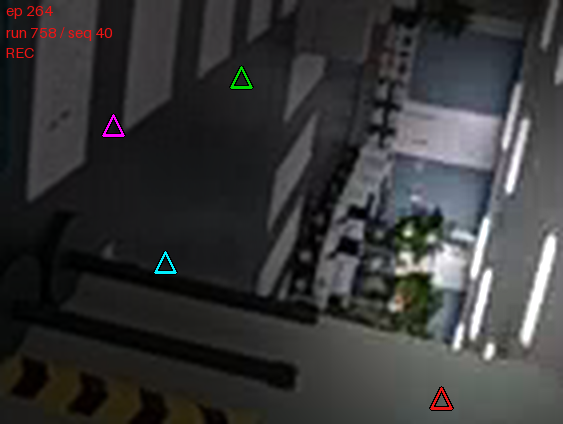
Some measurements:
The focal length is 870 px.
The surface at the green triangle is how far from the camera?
~16.7 feet
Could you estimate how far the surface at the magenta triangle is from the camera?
~10.4 feet
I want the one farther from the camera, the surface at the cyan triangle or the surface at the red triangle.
The surface at the cyan triangle
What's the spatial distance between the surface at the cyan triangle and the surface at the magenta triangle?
~4.4 feet
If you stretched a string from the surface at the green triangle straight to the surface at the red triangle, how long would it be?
~8.9 feet
